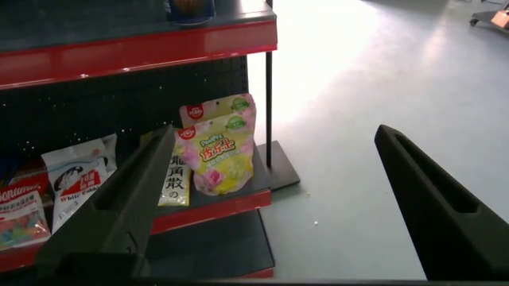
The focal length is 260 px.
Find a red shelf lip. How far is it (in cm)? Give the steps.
Position in the image: (64, 63)
Opposite edges: (135, 37), (139, 69)
Span in the image = √((139 - 135)² + (69 - 37)²) = 32 px
True span ≈ 3.9 cm
Depth = focal length × true span / span in the image = 260 × 3.9 / 32 = 31.7 cm
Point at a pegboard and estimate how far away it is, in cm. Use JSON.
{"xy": [60, 114], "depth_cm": 72.5}
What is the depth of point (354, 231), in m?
1.200
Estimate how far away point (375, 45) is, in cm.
224.9
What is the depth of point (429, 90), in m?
1.887
